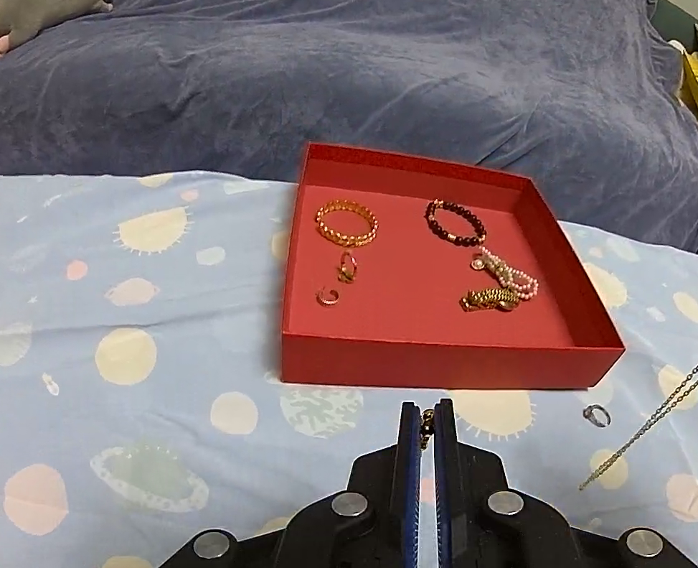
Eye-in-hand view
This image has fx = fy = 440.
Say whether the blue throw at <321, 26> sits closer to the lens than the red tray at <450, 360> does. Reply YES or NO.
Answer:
NO.
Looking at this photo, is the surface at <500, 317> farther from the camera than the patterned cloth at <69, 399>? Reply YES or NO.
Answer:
YES.
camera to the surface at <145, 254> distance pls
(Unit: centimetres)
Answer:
About 34.0cm from the camera.
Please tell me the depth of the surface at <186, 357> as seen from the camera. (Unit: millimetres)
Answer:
It's roughly 279mm from the lens.
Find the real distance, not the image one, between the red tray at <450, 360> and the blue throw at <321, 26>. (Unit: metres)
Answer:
Around 0.969m.
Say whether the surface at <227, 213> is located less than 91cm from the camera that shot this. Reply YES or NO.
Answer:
YES.
